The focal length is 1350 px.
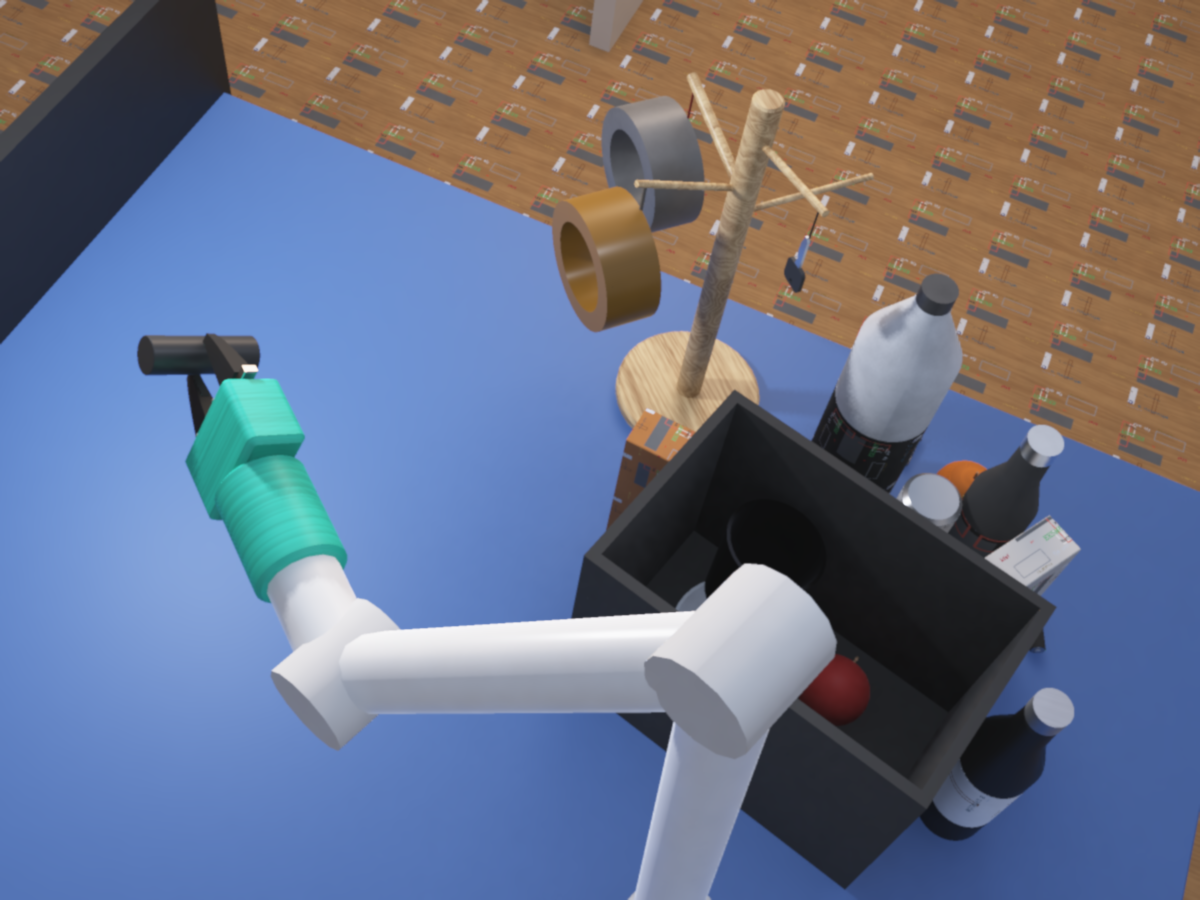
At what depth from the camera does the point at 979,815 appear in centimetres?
108.3

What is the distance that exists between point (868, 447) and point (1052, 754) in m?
0.319

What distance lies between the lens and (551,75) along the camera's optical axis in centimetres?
269.1

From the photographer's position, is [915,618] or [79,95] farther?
[79,95]

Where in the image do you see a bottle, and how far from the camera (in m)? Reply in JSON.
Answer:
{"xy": [893, 383], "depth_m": 1.100}

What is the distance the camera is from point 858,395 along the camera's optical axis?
1140mm

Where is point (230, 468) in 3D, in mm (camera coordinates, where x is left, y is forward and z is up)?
(230, 841, -12)

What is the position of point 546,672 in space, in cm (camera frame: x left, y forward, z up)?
(2.6, 65.9, -10.9)

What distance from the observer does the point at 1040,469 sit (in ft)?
3.608

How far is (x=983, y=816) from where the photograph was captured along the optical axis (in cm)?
108.5

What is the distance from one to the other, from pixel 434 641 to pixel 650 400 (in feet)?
2.124

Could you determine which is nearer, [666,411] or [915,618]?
[915,618]

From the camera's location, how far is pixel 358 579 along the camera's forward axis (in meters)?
1.215

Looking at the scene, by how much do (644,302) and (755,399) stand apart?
29.8cm

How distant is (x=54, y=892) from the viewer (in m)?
1.048

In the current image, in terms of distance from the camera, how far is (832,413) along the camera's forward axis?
47.03 inches

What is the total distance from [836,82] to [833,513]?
6.116ft
